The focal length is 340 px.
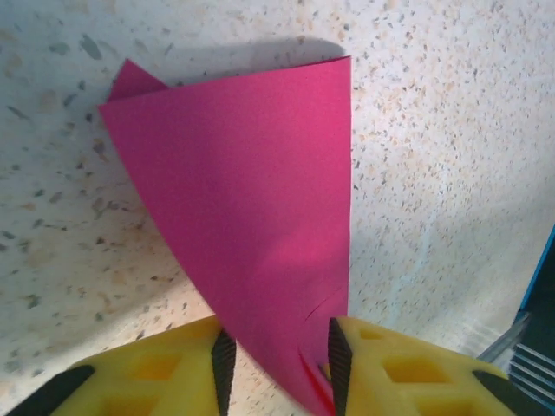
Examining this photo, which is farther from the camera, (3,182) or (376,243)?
(376,243)

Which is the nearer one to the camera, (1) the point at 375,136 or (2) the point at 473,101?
(1) the point at 375,136

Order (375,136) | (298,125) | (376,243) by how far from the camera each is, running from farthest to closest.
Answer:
(376,243) → (375,136) → (298,125)

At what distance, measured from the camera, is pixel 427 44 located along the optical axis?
0.485 feet

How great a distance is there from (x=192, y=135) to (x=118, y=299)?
0.051m

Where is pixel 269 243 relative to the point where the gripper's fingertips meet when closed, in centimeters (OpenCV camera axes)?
(-0.4, -2.2, 2.7)

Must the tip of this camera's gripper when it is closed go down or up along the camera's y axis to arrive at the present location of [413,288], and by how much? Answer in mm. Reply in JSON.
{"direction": "down", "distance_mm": 20}

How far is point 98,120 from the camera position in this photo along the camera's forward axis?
0.255 feet

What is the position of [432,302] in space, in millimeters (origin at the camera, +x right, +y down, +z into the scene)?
(119, 73, 257)

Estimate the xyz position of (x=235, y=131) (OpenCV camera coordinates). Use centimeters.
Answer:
(-1.2, -2.2, 9.8)

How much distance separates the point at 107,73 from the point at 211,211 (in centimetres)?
4.5

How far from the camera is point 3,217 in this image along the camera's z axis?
0.072 metres

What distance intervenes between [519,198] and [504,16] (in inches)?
7.65

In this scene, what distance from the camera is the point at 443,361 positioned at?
6.4 centimetres

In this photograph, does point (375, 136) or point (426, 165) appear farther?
point (426, 165)

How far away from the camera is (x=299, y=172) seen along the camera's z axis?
120 millimetres

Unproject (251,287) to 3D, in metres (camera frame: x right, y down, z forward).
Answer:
(-0.009, 0.028, 0.118)

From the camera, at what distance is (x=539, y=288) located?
0.537 meters

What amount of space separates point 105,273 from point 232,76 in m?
0.065

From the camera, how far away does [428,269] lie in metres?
0.231

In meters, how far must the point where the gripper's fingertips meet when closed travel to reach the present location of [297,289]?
0.045

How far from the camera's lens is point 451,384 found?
57 mm

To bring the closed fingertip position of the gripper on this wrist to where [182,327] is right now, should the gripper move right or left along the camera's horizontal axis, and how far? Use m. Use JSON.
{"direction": "left", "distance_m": 0.024}

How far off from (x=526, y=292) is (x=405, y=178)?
1.581 ft

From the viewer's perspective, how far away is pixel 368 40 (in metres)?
0.125

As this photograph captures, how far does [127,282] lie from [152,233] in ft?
0.051

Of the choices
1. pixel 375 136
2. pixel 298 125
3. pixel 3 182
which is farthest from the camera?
pixel 375 136
